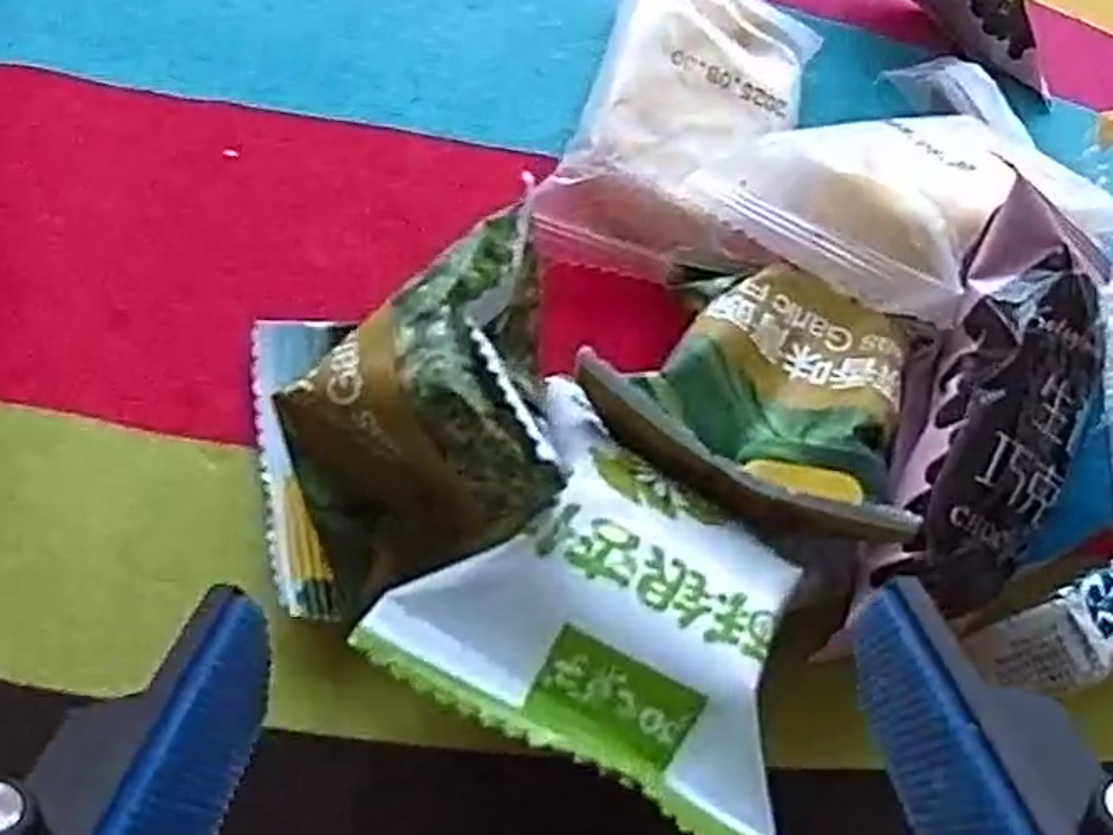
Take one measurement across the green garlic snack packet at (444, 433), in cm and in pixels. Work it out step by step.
Actual span: about 3.5 cm
Opposite edges: (380, 307), (498, 538)
Apparent span = sqrt((498 - 380)^2 + (538 - 307)^2) = 259 px
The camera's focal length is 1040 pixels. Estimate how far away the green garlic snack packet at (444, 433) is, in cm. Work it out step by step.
Depth = focal length * actual span / apparent span = 1040 * 3.5 / 259 = 14.1 cm
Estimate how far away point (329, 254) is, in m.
0.18
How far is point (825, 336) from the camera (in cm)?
16.4
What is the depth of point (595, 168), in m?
0.18
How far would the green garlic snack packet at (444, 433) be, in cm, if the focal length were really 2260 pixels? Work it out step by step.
Depth = focal length * actual span / apparent span = 2260 * 3.5 / 259 = 30.5 cm
